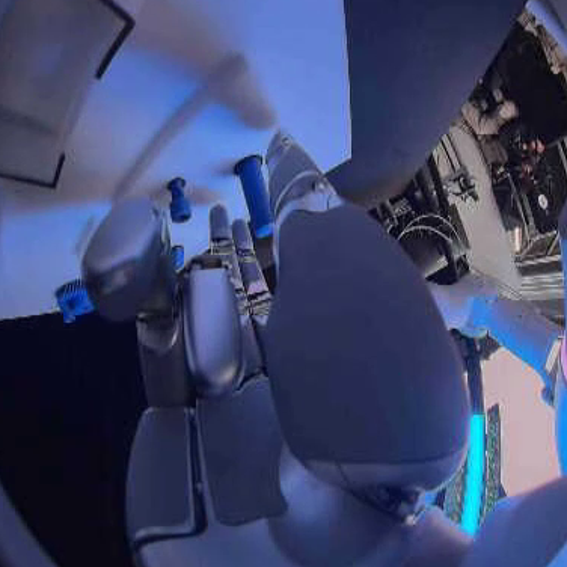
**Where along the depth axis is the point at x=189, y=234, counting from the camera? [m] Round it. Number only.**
0.19

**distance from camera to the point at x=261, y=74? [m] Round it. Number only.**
0.08

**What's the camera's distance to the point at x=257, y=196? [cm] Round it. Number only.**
12

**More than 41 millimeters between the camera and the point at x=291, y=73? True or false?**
true

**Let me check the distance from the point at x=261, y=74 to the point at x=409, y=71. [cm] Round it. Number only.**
12

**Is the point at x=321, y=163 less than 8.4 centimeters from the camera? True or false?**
false

